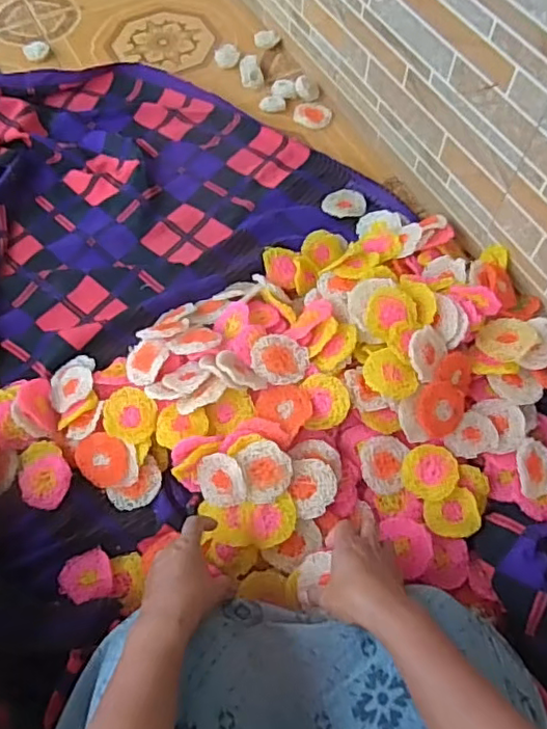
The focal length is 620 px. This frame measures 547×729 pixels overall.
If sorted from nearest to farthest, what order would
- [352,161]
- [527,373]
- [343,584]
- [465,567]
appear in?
[343,584]
[465,567]
[527,373]
[352,161]

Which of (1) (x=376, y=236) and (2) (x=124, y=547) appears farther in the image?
(1) (x=376, y=236)

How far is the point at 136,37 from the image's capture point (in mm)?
1142

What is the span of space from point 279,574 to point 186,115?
2.500ft

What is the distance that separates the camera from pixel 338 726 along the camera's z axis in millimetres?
527

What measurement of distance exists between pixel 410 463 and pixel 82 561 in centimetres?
38.9

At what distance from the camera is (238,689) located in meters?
0.529

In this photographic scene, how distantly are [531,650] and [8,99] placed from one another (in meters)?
1.063

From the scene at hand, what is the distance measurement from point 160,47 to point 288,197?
0.437 meters

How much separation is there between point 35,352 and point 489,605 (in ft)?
2.064

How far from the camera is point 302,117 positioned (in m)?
1.044

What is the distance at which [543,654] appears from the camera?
647mm

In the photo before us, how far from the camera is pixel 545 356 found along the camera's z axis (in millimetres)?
749

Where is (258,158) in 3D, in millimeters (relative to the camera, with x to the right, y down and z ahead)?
(-24, -331, 992)

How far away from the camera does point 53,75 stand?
1.040 meters

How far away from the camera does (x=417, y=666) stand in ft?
1.545

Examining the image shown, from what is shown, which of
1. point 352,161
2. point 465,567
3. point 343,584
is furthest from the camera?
point 352,161

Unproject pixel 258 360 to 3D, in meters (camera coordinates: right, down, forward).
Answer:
(-0.018, -0.004, 0.735)

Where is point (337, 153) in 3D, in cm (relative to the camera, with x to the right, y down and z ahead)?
(10.5, -34.7, 101.7)

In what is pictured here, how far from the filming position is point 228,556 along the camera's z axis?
69.8 centimetres

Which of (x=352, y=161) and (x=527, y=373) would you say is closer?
(x=527, y=373)

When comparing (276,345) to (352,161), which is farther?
(352,161)

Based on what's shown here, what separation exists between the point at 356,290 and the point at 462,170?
240mm
